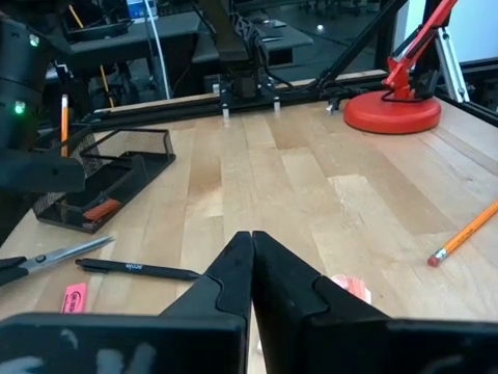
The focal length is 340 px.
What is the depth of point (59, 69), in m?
1.009
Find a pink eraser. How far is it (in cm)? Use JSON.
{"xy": [77, 290], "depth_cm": 32.7}
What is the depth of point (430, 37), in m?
0.540
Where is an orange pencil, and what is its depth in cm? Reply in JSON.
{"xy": [439, 256], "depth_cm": 29.8}
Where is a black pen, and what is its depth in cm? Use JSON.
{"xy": [93, 265], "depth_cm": 35.4}
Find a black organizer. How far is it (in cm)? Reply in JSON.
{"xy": [128, 175], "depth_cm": 45.4}
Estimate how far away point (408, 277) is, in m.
0.291
